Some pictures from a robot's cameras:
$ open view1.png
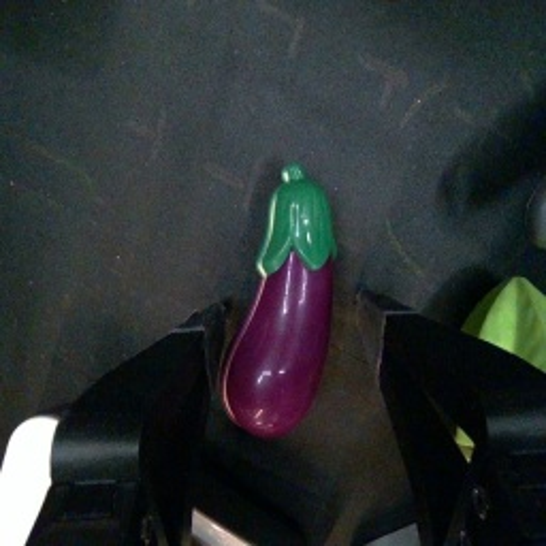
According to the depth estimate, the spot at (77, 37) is 0.155 meters from the camera.
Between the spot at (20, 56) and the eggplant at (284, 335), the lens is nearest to the eggplant at (284, 335).
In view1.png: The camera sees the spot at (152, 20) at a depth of 0.151 meters.
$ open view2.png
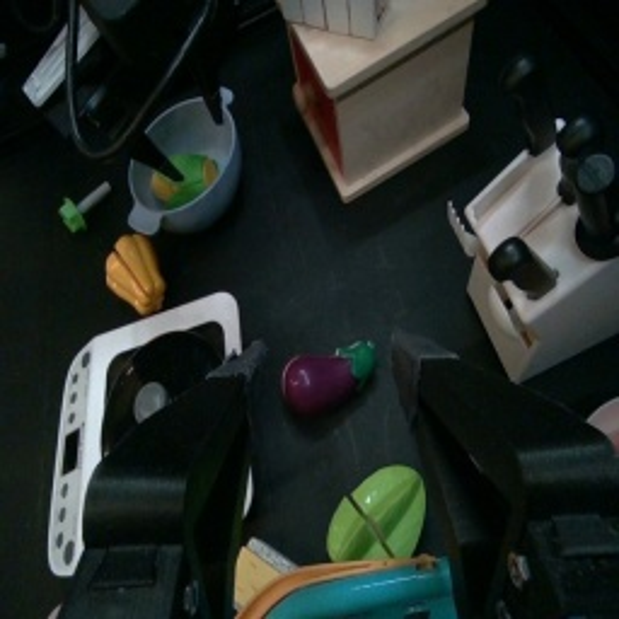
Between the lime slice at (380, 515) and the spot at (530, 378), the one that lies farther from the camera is the spot at (530, 378).
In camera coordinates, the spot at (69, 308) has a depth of 0.448 meters.
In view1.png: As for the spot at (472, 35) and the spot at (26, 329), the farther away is the spot at (26, 329).
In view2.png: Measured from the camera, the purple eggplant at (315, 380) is 0.310 meters away.
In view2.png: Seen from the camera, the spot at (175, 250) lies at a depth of 0.449 meters.
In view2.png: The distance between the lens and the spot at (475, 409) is 0.088 meters.
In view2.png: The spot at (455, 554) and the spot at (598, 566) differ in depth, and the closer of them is the spot at (598, 566).
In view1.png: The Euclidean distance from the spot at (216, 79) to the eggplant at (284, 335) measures 0.092 meters.
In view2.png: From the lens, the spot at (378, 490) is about 0.273 meters away.
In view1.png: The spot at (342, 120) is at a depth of 0.148 meters.
